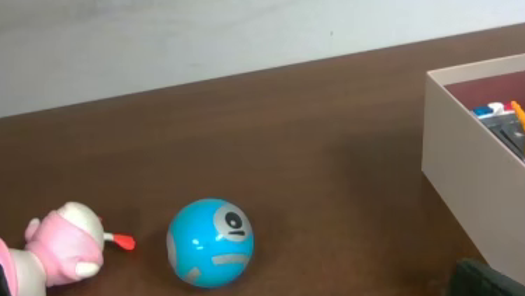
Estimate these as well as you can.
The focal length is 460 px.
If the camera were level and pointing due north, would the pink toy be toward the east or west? west
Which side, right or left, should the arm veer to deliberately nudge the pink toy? left
